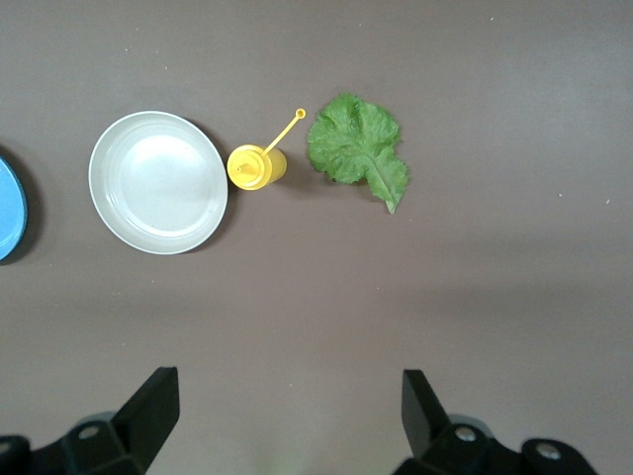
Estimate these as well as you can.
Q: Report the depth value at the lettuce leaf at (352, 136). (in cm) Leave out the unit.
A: 51.1
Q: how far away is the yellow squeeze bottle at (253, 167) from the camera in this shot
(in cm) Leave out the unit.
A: 39.0
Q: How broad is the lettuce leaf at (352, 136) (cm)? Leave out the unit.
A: 14.2
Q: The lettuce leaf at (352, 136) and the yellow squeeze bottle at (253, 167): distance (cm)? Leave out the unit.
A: 17.7
